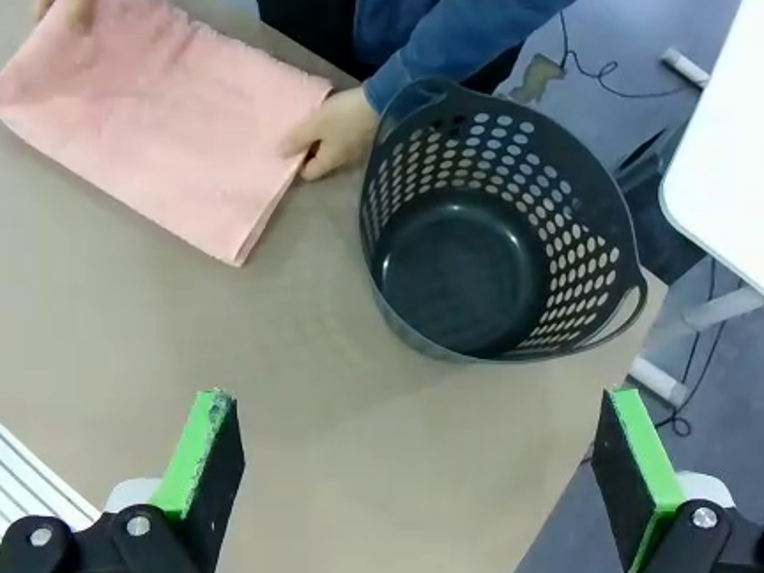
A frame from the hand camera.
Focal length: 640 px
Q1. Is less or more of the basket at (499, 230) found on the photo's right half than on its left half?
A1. more

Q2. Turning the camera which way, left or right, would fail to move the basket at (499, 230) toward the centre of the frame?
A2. left

